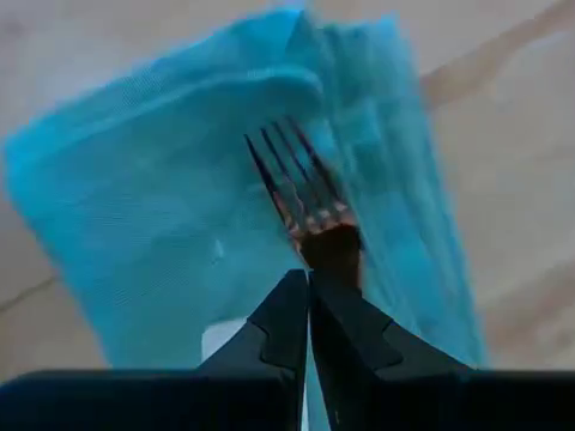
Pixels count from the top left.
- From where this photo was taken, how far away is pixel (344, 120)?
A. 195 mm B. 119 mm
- B
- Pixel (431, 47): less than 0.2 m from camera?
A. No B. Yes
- B
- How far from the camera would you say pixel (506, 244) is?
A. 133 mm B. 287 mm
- A
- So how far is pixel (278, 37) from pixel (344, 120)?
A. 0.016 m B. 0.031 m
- B
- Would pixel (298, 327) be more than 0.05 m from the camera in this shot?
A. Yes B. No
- A
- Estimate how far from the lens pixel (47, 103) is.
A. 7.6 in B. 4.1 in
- B
